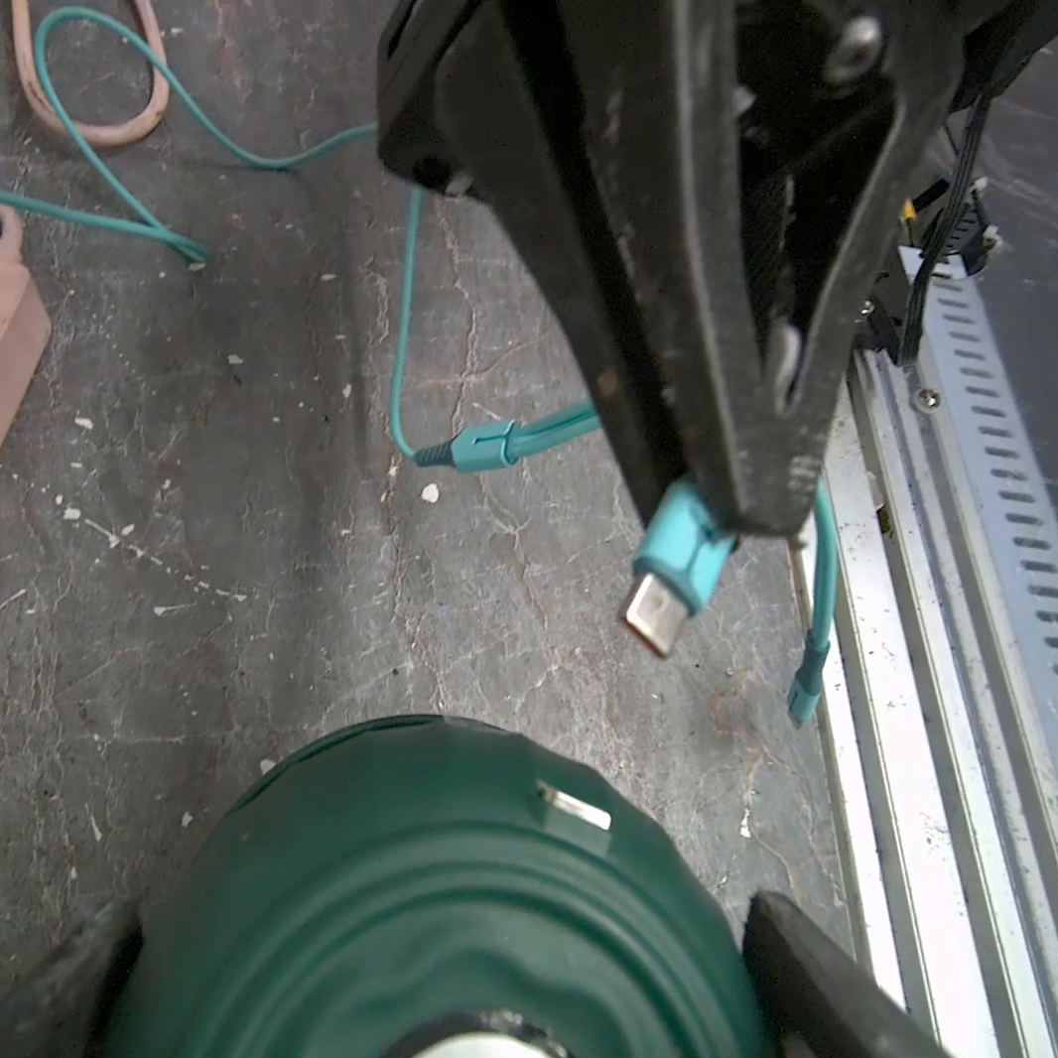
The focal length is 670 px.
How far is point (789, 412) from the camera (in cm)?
8.4
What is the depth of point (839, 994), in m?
0.077
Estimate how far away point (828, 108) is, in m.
0.094
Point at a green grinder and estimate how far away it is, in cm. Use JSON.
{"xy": [441, 994], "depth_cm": 6.6}
